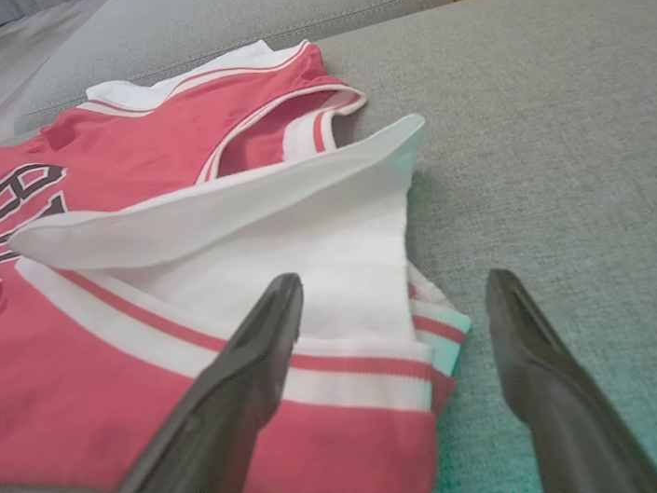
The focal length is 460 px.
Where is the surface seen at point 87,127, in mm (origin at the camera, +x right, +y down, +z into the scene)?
(-144, -72, 295)

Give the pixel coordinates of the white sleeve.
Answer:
(312, 268)

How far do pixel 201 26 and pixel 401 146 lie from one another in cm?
47.2

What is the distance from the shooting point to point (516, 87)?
0.192 metres

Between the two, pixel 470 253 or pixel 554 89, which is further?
pixel 554 89

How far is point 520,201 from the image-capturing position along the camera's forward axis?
145 mm

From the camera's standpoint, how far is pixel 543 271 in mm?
125

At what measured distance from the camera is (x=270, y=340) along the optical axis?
8.8 centimetres

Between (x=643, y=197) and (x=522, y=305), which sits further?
(x=643, y=197)

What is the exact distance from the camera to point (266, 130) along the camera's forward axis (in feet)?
0.718

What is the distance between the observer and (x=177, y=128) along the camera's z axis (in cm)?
26.3

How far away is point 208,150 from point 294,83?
58 mm

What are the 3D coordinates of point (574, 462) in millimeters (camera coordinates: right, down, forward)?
(36, 32, 62)

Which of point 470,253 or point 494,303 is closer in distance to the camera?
point 494,303

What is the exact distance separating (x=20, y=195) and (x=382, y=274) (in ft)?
0.703

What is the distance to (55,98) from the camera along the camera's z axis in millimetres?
561

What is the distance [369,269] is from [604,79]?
135mm

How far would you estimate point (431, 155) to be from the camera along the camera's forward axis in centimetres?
17.5
